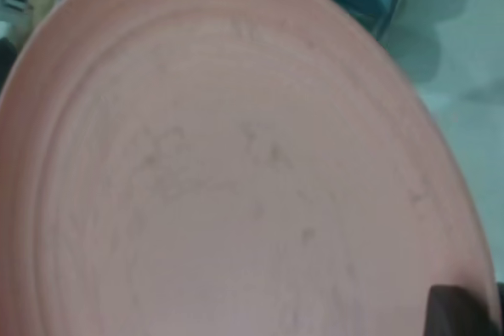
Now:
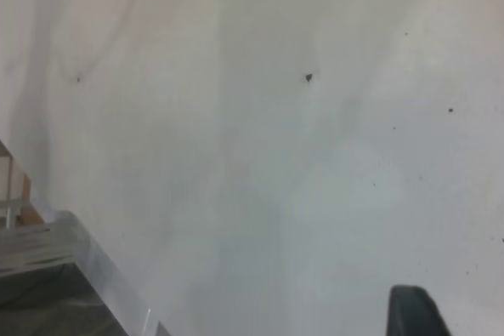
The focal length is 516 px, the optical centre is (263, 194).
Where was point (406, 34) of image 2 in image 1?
out of view
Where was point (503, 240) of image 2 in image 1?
out of view
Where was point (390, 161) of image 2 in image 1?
out of view
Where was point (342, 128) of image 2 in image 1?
out of view
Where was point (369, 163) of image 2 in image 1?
out of view
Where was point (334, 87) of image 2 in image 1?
out of view
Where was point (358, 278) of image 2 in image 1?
out of view
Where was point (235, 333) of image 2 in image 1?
out of view
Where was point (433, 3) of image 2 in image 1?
out of view
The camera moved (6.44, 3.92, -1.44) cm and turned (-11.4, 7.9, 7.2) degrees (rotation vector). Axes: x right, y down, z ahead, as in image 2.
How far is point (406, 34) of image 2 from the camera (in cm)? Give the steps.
In image 1: out of view, so can't triangulate
Depth by eye ~ 23.4 cm
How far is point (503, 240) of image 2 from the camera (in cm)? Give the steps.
In image 1: out of view, so can't triangulate
Depth by eye ~ 21.3 cm
